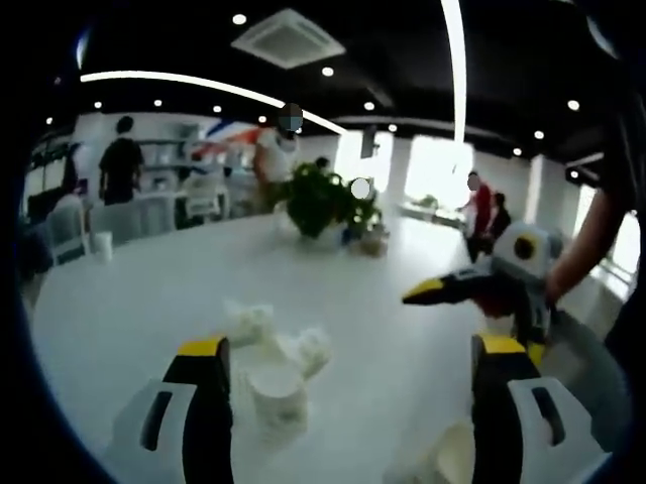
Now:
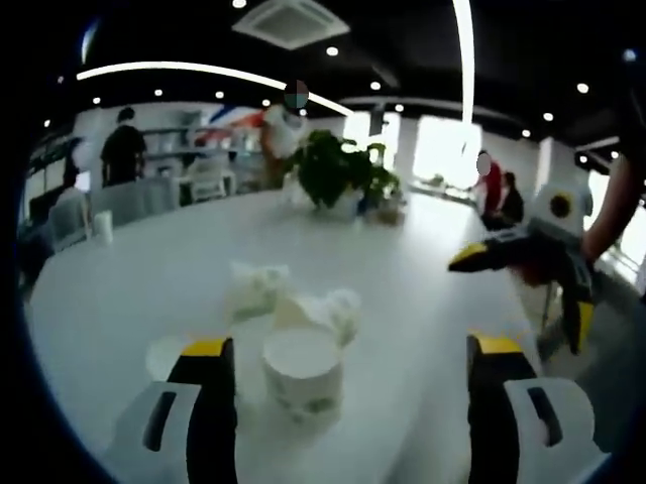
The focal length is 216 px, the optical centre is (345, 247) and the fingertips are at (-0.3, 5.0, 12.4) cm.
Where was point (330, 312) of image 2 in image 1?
[301, 349]
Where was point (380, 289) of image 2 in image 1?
[353, 323]
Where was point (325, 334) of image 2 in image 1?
[295, 368]
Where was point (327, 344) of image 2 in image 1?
[294, 376]
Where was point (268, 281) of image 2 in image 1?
[255, 319]
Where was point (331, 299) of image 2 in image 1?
[303, 338]
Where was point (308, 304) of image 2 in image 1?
[284, 342]
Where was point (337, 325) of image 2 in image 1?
[307, 359]
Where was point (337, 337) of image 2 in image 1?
[306, 368]
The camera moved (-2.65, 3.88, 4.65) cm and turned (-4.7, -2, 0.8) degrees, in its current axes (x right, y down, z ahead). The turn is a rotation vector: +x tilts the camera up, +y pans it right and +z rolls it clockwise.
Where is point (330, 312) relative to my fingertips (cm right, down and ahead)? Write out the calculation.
Same point in image 1: (301, 349)
Lens distortion: too large to triangulate
Estimated depth: about 20.3 cm
Right of the camera = (x - centre x) * depth / focal length = (330 - 345) * 20.3 / 216 = -1.4 cm
Down from the camera = (y - centre y) * depth / focal length = (312 - 247) * 20.3 / 216 = 6.1 cm
Offset = (right, down, depth) - fingertips = (-1.4, 6.1, 20.3) - (-0.3, 5.0, 12.4) = (-1.1, 1.1, 7.9) cm
Would the fingertips close on that exact spot? no
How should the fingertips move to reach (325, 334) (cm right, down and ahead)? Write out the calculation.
Same point in image 1: (295, 368)
Lens distortion: too large to triangulate
Estimated depth: about 14.2 cm
Right of the camera: about -1.4 cm
Down from the camera: about 6.0 cm
Offset = (right, down, depth) - fingertips = (-1.4, 6.0, 14.2) - (-0.3, 5.0, 12.4) = (-1.1, 1.0, 1.8) cm
Would the fingertips close on that exact spot? no
